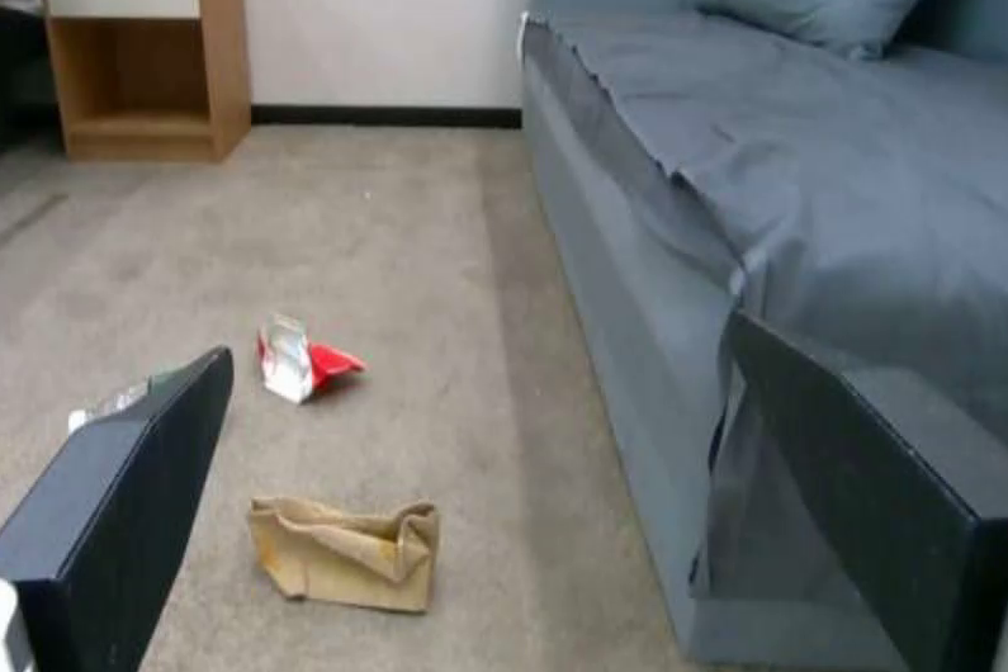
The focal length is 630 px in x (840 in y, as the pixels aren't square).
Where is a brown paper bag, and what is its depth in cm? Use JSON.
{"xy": [346, 550], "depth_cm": 57.3}
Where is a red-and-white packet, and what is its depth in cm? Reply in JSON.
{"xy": [301, 359], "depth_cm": 82.7}
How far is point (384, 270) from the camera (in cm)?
114.0
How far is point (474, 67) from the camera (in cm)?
186.2
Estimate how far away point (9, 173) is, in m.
1.521
